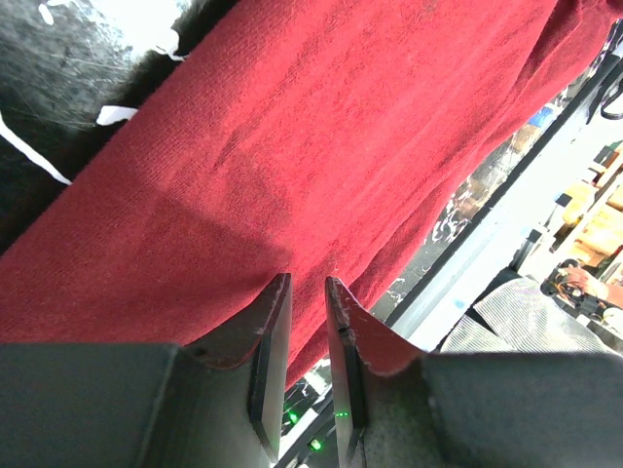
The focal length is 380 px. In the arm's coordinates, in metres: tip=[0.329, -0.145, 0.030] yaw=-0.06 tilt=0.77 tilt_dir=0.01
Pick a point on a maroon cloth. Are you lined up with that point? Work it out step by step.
Maroon cloth: pixel (308, 145)
Where the gripper would land, going straight down: (288, 269)
Offset right in the picture ≈ 0.010 m
Offset up in the picture ≈ 0.056 m
Picture right, in the arm's axes = (cos(yaw), sin(yaw)) = (cos(-0.06), sin(-0.06)) = (0.998, -0.060)
Picture up, in the arm's axes = (-sin(yaw), cos(yaw)) = (0.060, 0.998)
Move = offset right · picture right + offset up · picture up = 0.010 · (0.998, -0.060) + 0.056 · (0.060, 0.998) = (0.013, 0.055) m
New position = tip + move = (0.329, -0.145) + (0.013, 0.055) = (0.342, -0.090) m
Distance to move = √(0.013² + 0.055²) = 0.057 m
Lined up (within 0.02 m)? 0.057 ≥ 0.02, so no
